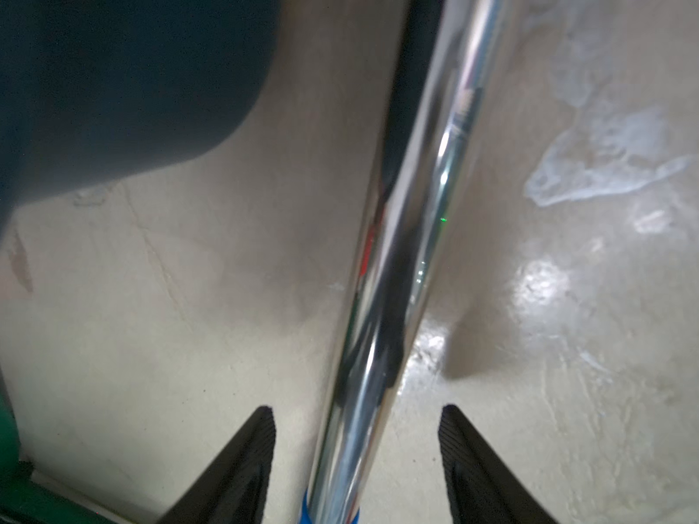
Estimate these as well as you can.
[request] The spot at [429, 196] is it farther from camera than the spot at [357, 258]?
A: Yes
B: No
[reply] B
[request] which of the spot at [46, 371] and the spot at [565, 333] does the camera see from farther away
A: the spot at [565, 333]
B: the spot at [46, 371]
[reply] B
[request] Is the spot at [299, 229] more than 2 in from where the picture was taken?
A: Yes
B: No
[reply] A
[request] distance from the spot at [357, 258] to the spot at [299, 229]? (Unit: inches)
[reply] 0.9 in
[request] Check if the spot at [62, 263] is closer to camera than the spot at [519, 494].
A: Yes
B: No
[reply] B
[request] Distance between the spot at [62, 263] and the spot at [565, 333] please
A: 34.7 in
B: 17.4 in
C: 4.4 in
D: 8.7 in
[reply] D
